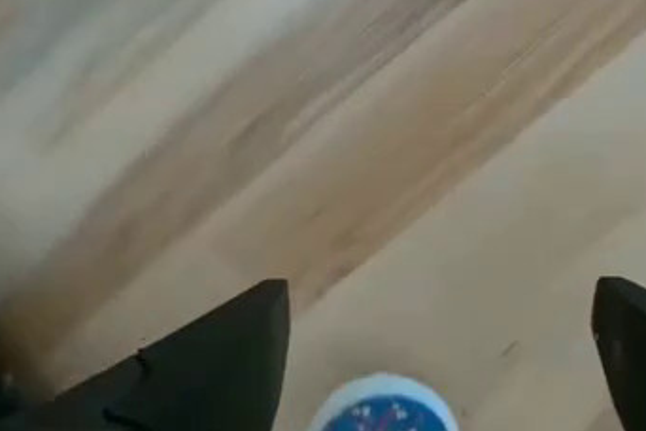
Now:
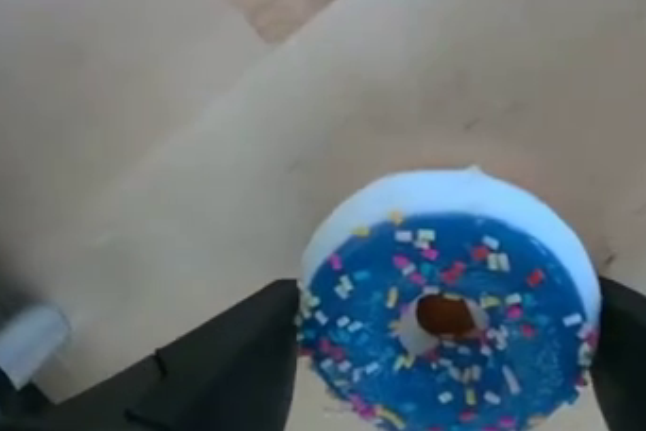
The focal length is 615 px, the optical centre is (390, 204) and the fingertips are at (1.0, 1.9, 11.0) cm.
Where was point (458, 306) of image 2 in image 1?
out of view
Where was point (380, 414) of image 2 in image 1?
out of view
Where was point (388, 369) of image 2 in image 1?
out of view
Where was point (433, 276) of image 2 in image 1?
[375, 429]
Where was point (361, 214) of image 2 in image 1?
[339, 412]
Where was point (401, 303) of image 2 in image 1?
out of view
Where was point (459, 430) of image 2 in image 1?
out of view
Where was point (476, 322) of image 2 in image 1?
out of view
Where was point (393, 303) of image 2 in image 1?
out of view
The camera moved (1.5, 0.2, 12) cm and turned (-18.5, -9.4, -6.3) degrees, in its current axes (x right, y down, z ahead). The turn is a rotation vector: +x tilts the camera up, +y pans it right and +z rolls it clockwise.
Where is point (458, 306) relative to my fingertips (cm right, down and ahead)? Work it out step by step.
Same point in image 1: out of view, so can't triangulate
Depth by eye ≈ 10.3 cm
Right of the camera = (x - centre x) × depth / focal length = (458 - 390) × 10.3 / 615 = 1.1 cm
Down from the camera = (y - centre y) × depth / focal length = (306 - 204) × 10.3 / 615 = 1.7 cm
Offset = (right, down, depth) - fingertips = (1.1, 1.7, 10.3) - (1.0, 1.9, 11.0) = (0.1, -0.2, -0.7) cm
Would closing now pinch that exact spot? yes
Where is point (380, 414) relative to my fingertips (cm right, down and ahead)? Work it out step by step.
Same point in image 1: out of view, so can't triangulate
Depth by eye ≈ 10.5 cm
Right of the camera = (x - centre x) × depth / focal length = (380 - 390) × 10.5 / 615 = -0.2 cm
Down from the camera = (y - centre y) × depth / focal length = (414 - 204) × 10.5 / 615 = 3.6 cm
Offset = (right, down, depth) - fingertips = (-0.2, 3.6, 10.5) - (1.0, 1.9, 11.0) = (-1.2, 1.7, -0.5) cm
Would closing now pinch that exact spot? maybe
